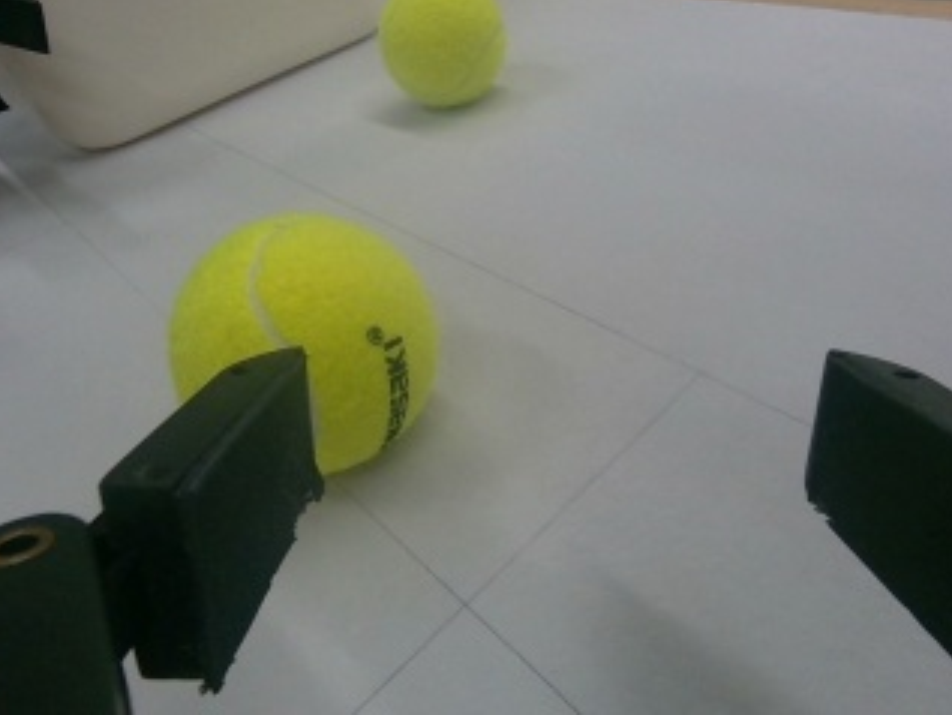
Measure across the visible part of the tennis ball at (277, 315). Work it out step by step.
True span ≈ 6.2 cm
Opposite edges: (194, 271), (428, 395)
Span in the image = √((428 − 194)² + (395 − 271)²) = 265 px
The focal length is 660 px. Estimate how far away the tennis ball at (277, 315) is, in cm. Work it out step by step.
Distance from the camera = focal length × true span ÷ span in the image = 660 × 6.2 ÷ 265 = 15.4 cm
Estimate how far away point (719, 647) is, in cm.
13.2
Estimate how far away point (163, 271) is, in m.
0.27
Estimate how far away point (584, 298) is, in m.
0.22
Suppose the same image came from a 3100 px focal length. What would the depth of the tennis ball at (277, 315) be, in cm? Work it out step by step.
Distance from the camera = focal length × true span ÷ span in the image = 3100 × 6.2 ÷ 265 = 72.5 cm
